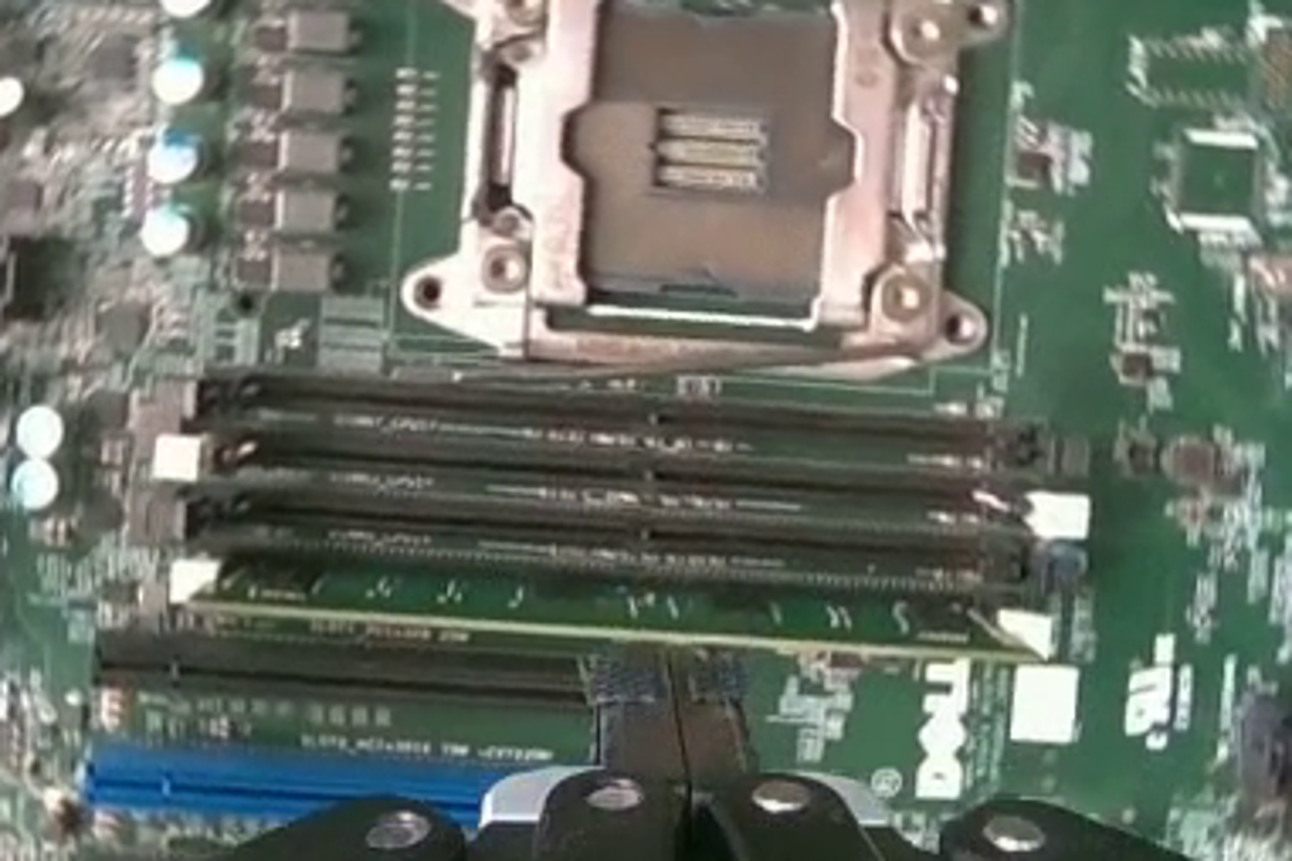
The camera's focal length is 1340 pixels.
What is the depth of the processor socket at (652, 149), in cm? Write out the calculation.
Real span ≈ 8.4 cm
Endpoints: (466, 138), (946, 168)
Span in the image = √((946 − 466)² + (168 − 138)²) = 481 px
Depth = focal length × real span ÷ span in the image = 1340 × 8.4 ÷ 481 = 23.4 cm
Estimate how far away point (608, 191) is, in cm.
23.4
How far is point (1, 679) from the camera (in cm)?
23.7
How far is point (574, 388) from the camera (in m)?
0.237
